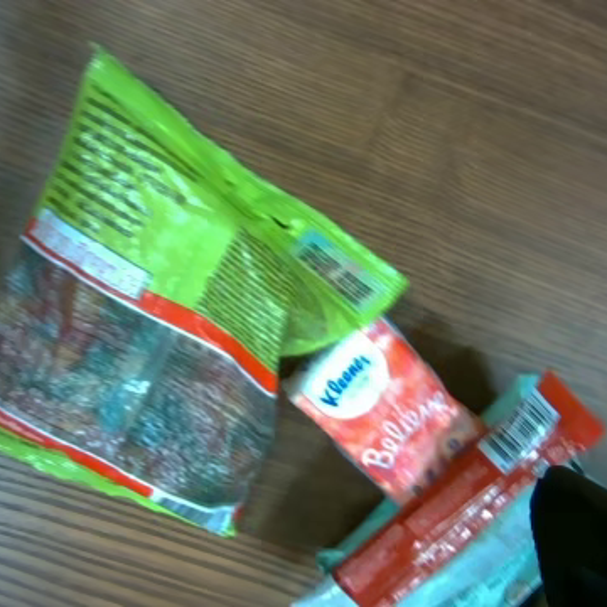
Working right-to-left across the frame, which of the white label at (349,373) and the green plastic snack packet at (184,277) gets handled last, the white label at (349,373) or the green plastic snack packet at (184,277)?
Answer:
the green plastic snack packet
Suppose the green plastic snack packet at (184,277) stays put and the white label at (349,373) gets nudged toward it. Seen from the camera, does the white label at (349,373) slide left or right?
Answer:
left
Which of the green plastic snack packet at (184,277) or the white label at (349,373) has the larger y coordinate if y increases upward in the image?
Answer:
the green plastic snack packet
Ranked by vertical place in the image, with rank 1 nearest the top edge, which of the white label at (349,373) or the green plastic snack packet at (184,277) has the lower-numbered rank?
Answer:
the green plastic snack packet
